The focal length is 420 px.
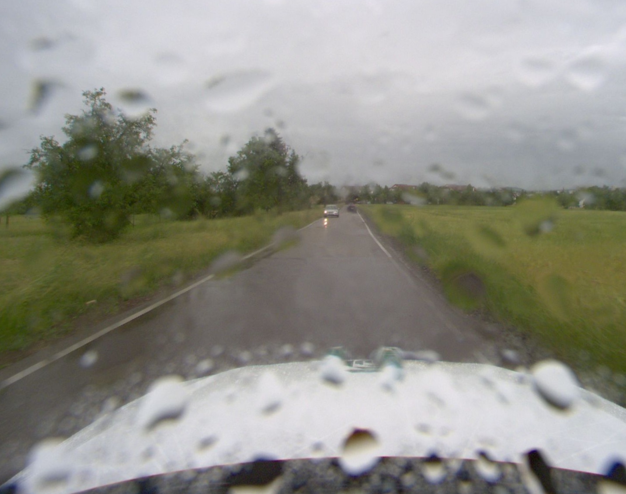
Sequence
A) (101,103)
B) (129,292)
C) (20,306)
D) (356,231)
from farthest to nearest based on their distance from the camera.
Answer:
1. (356,231)
2. (101,103)
3. (129,292)
4. (20,306)

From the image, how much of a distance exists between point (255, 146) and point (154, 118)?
30.3 m

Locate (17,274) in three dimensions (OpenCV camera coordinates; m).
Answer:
(-4.86, 0.41, 7.73)

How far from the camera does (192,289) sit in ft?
28.1

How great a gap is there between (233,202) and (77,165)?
4101cm

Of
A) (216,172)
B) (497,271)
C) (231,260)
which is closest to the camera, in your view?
(497,271)

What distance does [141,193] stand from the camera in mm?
15049

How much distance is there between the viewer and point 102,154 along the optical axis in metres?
14.6

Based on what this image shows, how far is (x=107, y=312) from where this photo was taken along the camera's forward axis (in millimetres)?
6831

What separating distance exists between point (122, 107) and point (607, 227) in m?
21.2

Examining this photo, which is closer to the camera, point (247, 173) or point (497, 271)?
point (497, 271)

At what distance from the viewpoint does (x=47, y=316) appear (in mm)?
6272

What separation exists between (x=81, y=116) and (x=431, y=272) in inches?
524

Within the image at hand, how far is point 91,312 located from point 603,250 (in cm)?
1086

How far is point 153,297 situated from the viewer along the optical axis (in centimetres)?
789

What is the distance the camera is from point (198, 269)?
35.3 feet

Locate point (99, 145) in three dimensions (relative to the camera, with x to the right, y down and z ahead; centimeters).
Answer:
(-717, -347, 1496)

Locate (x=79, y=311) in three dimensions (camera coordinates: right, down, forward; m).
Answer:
(-3.42, 0.90, 6.86)

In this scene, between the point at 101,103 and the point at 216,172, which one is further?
the point at 216,172

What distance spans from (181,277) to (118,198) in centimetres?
535

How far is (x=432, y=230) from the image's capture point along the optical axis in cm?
1433

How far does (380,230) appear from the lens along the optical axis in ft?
78.3

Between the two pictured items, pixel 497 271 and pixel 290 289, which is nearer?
pixel 497 271
